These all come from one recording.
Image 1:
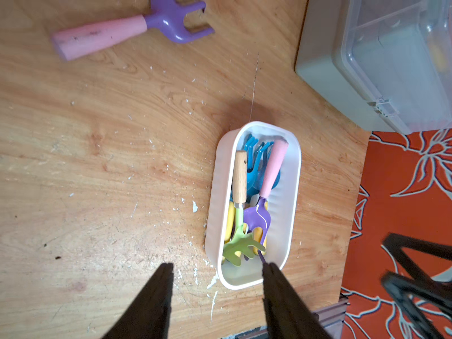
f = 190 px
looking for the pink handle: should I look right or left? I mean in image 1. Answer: Left
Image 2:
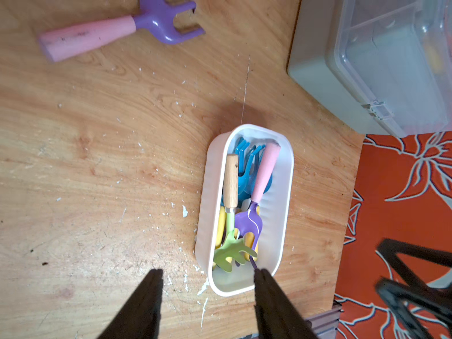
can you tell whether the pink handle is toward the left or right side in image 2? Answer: Left
